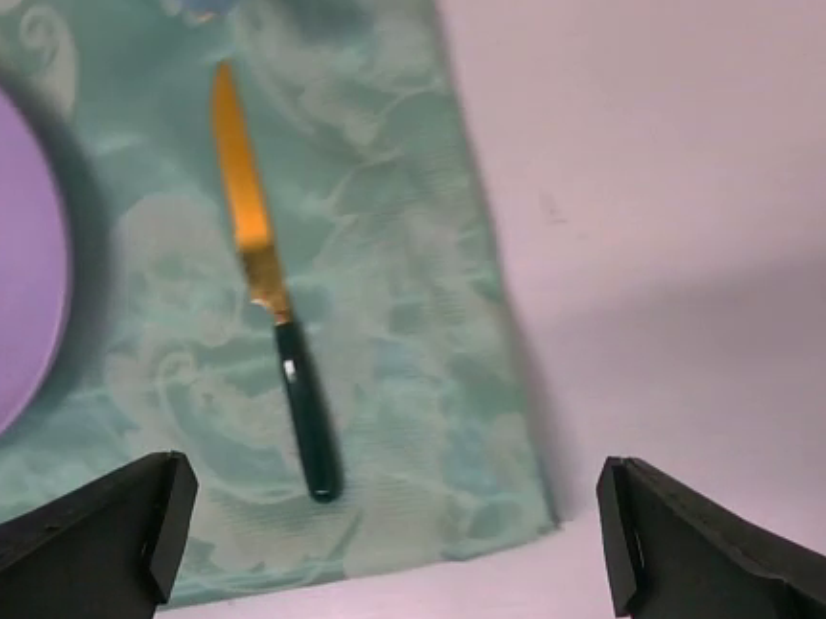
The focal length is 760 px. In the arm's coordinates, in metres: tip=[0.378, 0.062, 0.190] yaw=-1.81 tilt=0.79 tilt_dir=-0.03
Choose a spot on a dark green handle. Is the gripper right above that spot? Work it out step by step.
Dark green handle: at (317, 449)
Spot straight below the gripper: (492, 384)
Error right in the image ≈ -0.076 m
Error up in the image ≈ -0.030 m
Image right, in the arm's axes = (cos(yaw), sin(yaw)) = (cos(-1.81), sin(-1.81)) = (-0.237, -0.972)
Image up, in the arm's axes = (-sin(yaw), cos(yaw)) = (0.972, -0.237)
Move = error right · image right + error up · image up = -0.076 · (-0.237, -0.972) + (-0.030) · (0.972, -0.237) = (-0.011, 0.081) m
New position = tip + move = (0.378, 0.062) + (-0.011, 0.081) = (0.367, 0.143) m
Length of the move = √((-0.011)² + 0.081²) = 0.082 m
Lined up (within 0.02 m)? 0.082 ≥ 0.02, so no
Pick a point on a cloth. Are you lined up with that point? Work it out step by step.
Cloth: at (62, 8)
Spot straight below the gripper: (492, 384)
Error right in the image ≈ -0.193 m
Error up in the image ≈ 0.163 m
Image right, in the arm's axes = (cos(yaw), sin(yaw)) = (cos(-1.81), sin(-1.81)) = (-0.237, -0.972)
Image up, in the arm's axes = (-sin(yaw), cos(yaw)) = (0.972, -0.237)
Move = error right · image right + error up · image up = -0.193 · (-0.237, -0.972) + 0.163 · (0.972, -0.237) = (0.204, 0.149) m
New position = tip + move = (0.378, 0.062) + (0.204, 0.149) = (0.582, 0.211) m
Length of the move = √(0.204² + 0.149²) = 0.253 m
Lined up (within 0.02 m)? 0.253 ≥ 0.02, so no
